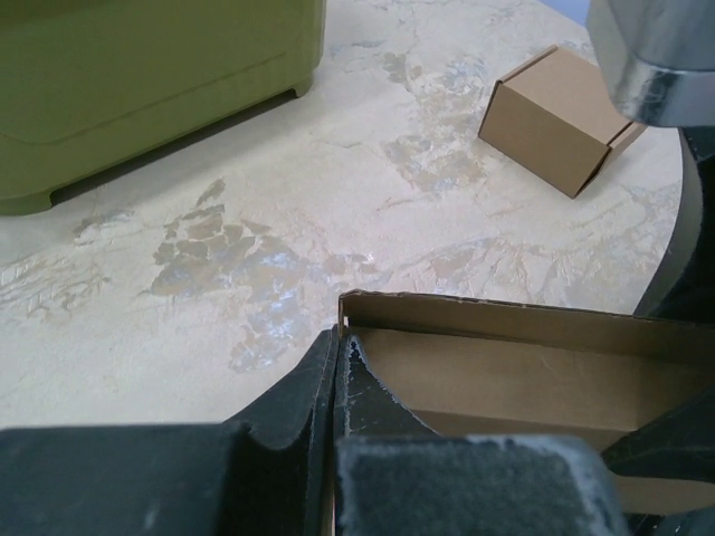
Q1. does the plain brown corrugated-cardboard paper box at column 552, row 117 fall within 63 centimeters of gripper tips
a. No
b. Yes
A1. b

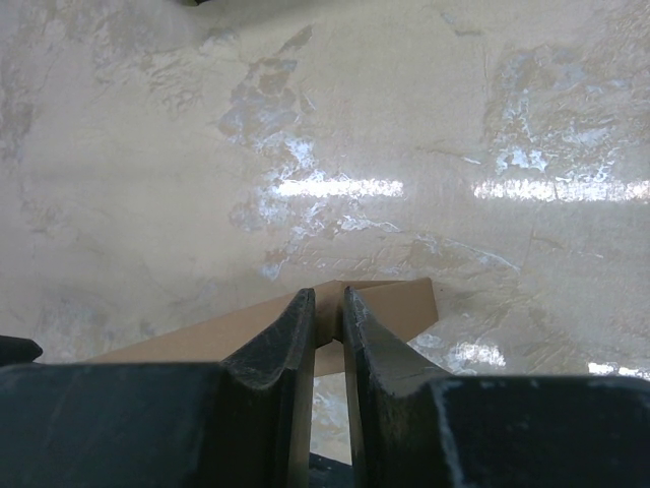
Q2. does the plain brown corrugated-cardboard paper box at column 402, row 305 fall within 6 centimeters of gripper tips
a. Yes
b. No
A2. b

